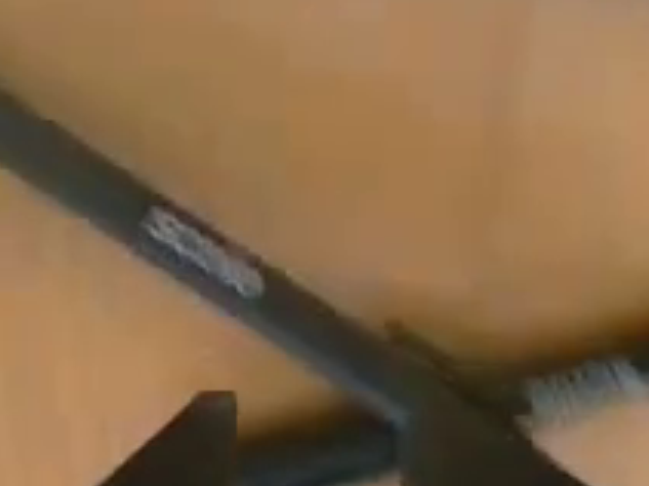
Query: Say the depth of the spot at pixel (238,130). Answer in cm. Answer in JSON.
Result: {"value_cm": 15.6}
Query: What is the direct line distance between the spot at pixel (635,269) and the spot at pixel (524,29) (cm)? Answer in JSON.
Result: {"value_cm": 4.4}
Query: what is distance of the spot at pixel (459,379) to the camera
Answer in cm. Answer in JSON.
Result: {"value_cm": 17.1}
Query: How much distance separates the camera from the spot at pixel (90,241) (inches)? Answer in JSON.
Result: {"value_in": 6.2}
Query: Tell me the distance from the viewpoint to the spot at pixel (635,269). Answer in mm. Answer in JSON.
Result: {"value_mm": 171}
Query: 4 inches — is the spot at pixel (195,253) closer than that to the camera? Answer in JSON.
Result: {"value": false}
